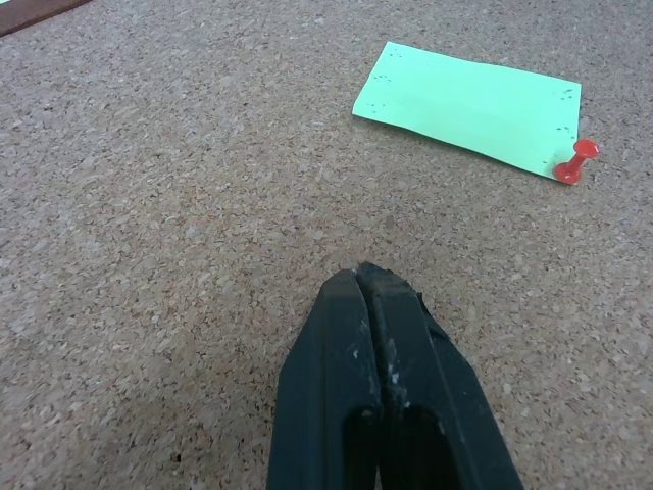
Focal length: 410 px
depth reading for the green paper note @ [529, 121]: 14.3 centimetres
